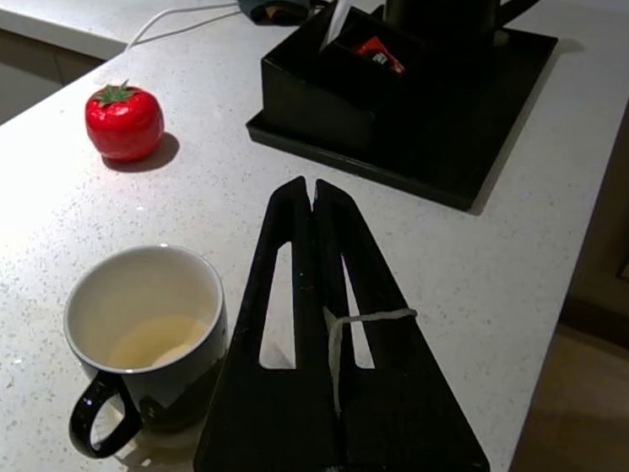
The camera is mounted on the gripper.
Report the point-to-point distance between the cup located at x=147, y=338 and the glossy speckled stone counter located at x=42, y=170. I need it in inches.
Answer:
around 11.4 in
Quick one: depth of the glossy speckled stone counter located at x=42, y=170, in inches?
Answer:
around 21.4 in
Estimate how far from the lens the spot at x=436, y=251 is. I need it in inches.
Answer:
around 18.2 in
